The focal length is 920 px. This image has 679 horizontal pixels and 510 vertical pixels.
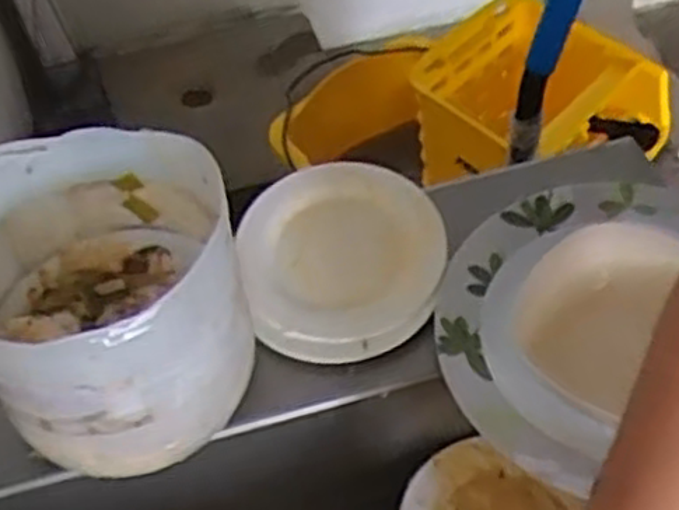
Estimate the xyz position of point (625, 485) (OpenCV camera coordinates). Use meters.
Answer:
(0.128, 0.103, 0.412)

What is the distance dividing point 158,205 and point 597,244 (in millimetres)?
285

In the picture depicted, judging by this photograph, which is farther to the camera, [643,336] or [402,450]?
[402,450]

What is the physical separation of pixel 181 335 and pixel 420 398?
0.20 metres

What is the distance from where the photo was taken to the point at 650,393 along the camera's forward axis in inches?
15.90

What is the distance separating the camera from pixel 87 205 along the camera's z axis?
0.58m

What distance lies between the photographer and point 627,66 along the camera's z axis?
112.8 cm

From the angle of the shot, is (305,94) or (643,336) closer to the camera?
(643,336)

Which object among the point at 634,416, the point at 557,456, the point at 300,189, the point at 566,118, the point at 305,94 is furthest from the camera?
the point at 305,94

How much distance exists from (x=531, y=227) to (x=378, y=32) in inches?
67.50

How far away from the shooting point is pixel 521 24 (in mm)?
1250

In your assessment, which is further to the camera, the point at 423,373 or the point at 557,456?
the point at 423,373

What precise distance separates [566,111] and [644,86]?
102 millimetres

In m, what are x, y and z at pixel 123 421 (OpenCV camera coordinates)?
(-0.117, 0.090, 0.502)

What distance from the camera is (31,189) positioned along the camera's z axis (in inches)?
22.10

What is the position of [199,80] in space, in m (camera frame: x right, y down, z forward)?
(-0.294, -0.366, 1.944)

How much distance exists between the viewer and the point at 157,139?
0.55 metres

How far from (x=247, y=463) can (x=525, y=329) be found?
0.20 meters

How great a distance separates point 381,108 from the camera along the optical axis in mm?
1569

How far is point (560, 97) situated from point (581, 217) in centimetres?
51.1

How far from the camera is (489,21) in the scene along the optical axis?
47.74 inches

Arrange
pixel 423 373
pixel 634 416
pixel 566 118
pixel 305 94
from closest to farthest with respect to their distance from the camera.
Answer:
pixel 634 416, pixel 423 373, pixel 566 118, pixel 305 94

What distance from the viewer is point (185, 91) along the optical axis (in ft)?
6.32
